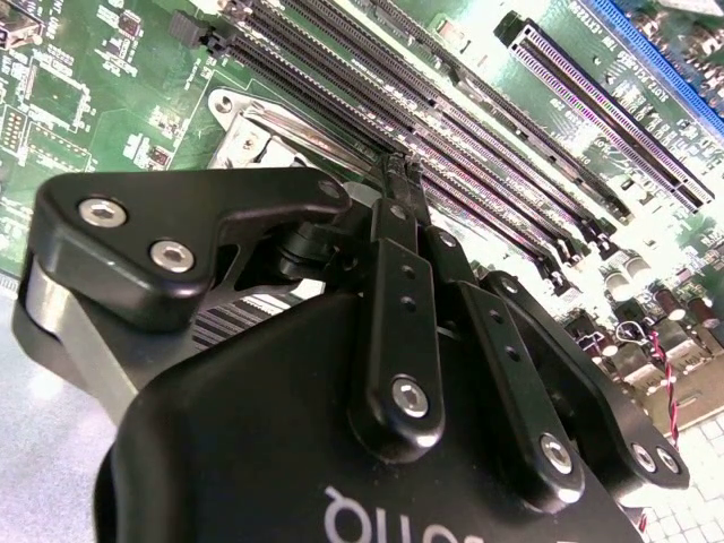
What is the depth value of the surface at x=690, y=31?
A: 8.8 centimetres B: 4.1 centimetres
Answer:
A: 8.8 centimetres
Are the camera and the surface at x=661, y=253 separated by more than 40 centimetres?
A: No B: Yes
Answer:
A: No
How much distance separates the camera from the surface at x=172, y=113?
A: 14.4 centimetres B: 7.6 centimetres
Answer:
A: 14.4 centimetres
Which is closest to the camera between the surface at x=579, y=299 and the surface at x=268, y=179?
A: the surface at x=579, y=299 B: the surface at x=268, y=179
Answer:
B: the surface at x=268, y=179
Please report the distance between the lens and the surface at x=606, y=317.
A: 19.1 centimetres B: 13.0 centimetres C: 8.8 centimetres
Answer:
A: 19.1 centimetres
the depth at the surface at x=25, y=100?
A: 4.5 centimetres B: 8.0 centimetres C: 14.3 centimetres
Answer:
C: 14.3 centimetres
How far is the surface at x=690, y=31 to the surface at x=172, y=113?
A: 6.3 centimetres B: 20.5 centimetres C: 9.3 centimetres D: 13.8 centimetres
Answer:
D: 13.8 centimetres
